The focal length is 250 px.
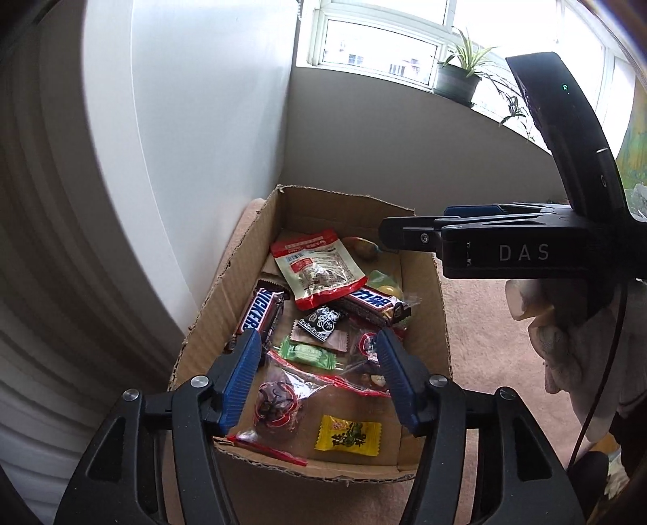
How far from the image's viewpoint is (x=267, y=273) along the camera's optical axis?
0.842ft

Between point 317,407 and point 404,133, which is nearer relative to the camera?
point 317,407

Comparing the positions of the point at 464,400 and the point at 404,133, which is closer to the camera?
the point at 464,400

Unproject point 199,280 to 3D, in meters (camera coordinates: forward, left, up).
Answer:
(0.224, 0.117, -0.012)

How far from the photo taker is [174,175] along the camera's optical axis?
151 mm

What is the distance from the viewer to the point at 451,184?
752mm

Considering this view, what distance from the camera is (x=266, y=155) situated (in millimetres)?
470

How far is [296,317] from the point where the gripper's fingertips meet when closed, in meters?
0.100

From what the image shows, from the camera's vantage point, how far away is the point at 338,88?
1.842 feet

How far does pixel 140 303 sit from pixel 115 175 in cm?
9.9

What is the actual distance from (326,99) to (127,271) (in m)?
0.685

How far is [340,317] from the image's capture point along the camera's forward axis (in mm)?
227

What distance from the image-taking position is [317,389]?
0.157m

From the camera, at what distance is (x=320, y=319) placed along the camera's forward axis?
216 millimetres

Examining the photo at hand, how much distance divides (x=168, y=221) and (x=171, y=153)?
0.161ft

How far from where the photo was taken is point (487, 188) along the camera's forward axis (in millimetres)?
743

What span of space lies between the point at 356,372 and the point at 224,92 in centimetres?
28.9

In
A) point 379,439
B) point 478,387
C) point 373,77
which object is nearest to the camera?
point 379,439

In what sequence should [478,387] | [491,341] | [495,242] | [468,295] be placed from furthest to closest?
1. [468,295]
2. [491,341]
3. [478,387]
4. [495,242]

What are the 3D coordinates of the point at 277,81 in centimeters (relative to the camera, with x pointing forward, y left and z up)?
(41.3, 8.7, 39.4)

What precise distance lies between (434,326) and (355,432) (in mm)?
103

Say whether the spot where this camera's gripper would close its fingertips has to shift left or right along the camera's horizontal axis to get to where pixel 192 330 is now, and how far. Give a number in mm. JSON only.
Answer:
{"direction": "left", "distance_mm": 79}

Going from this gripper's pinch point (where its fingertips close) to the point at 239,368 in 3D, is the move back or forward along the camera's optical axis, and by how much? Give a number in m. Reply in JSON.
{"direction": "back", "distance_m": 0.046}

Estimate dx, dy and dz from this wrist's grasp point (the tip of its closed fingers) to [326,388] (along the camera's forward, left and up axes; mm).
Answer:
(52, -6, -62)

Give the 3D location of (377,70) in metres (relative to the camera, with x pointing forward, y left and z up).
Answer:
(0.951, -0.302, 1.016)

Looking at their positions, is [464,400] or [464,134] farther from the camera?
[464,134]

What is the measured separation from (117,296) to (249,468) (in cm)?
16.3
